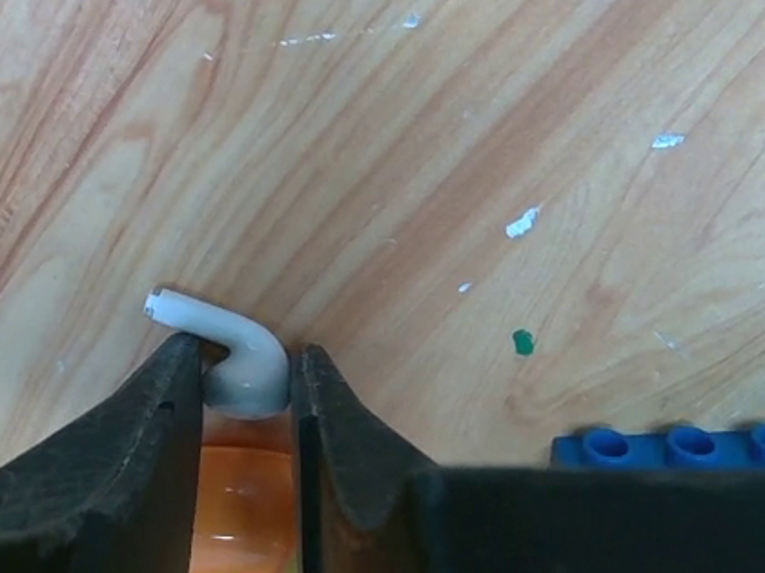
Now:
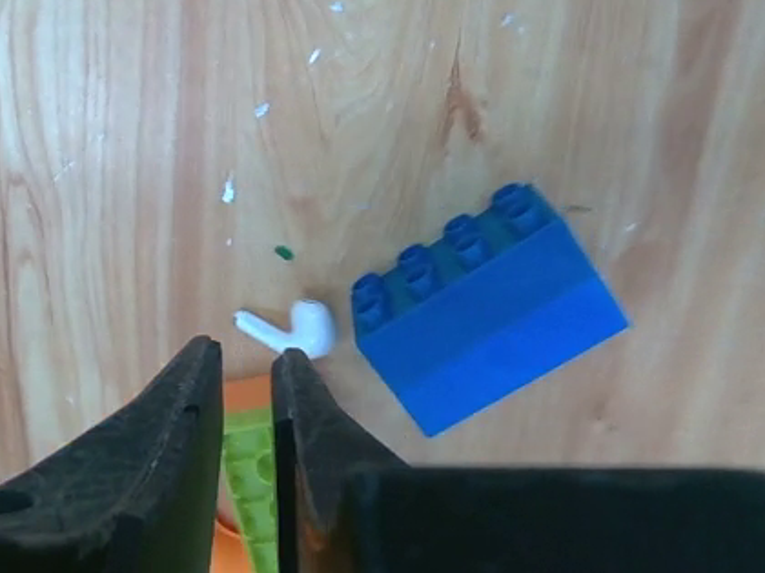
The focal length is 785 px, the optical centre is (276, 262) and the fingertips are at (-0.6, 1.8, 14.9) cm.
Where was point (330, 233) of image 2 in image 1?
[601, 352]
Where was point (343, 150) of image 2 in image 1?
[718, 260]
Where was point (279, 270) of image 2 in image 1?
[499, 359]
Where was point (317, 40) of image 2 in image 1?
out of view
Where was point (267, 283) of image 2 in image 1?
[468, 366]
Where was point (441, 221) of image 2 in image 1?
[740, 413]
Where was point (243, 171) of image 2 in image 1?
[566, 208]
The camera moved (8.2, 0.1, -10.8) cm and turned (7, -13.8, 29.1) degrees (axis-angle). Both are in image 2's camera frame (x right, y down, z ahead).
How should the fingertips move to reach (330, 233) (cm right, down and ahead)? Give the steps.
Same point in image 1: (601, 352)
Lens distortion: small
Without the rotation = (601, 352) rotated by (-7, 13.8, -29.1) degrees = (878, 217)
Disparity in x = 878 - 330 = 548 px
Pixels from centre = 878 - 276 = 602 px
Depth = (focal length * move right - pixels from centre * move ahead) / disparity = (785 * 8.2 - 602 * (-10.8)) / 548 = (6437 - (-6501.6)) / 548 = 12938.6 / 548 = 23.6 cm
Right of the camera = (x - centre x) * depth / focal length = (330 - 276) * 23.6 / 785 = 1.6 cm
Down from the camera = (y - centre y) * depth / focal length = (233 - 262) * 23.6 / 785 = -0.9 cm
Offset = (right, down, depth) - fingertips = (1.6, -0.9, 23.6) - (-0.6, 1.8, 14.9) = (2.2, -2.7, 8.7) cm
Between the fingers? no
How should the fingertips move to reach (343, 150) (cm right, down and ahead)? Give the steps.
Same point in image 1: (718, 260)
Lens distortion: small
Without the rotation = (718, 260) rotated by (-7, 13.8, -29.1) degrees = (950, 55)
Disparity in x = 950 - 343 = 607 px
Pixels from centre = 950 - 276 = 674 px
Depth = (focal length * move right - pixels from centre * move ahead) / disparity = (785 * 8.2 - 674 * (-10.8)) / 607 = (6437 - (-7279.2)) / 607 = 13716.2 / 607 = 22.6 cm
Right of the camera = (x - centre x) * depth / focal length = (343 - 276) * 22.6 / 785 = 1.9 cm
Down from the camera = (y - centre y) * depth / focal length = (150 - 262) * 22.6 / 785 = -3.2 cm
Offset = (right, down, depth) - fingertips = (1.9, -3.2, 22.6) - (-0.6, 1.8, 14.9) = (2.5, -5.0, 7.7) cm
Between the fingers? no
